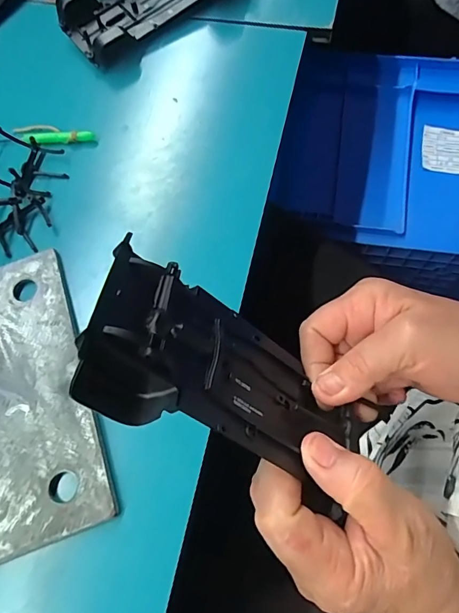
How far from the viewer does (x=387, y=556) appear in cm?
20.2

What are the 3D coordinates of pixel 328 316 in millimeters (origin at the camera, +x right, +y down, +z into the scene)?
(59, 5, 254)

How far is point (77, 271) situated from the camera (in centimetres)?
32.8

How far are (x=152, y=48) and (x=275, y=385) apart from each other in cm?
36.0

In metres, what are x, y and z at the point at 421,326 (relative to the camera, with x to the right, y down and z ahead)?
(0.100, 0.010, 0.222)

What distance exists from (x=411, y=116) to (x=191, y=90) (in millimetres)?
343

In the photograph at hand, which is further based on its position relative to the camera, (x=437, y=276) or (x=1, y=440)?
(x=437, y=276)

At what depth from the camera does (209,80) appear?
1.275 ft

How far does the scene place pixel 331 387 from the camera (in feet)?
0.777

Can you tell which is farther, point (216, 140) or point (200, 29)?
point (200, 29)

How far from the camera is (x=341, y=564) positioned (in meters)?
0.197

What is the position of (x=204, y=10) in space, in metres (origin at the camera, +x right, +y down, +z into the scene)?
(-0.024, -0.291, 0.405)

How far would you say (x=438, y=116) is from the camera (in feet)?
1.848

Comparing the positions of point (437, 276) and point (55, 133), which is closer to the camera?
point (55, 133)

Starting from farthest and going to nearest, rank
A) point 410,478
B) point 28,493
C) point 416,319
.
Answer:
point 410,478 → point 28,493 → point 416,319

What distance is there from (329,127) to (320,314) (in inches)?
16.12

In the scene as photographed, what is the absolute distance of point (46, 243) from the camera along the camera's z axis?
339 millimetres

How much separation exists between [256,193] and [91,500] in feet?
0.836

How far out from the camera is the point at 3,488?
0.905 feet

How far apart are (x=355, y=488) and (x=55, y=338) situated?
22.0 cm

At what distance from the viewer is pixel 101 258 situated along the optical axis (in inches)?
13.02

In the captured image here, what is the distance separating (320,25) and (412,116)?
23.8 centimetres

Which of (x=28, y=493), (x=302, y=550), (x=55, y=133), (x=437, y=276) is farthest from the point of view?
(x=437, y=276)
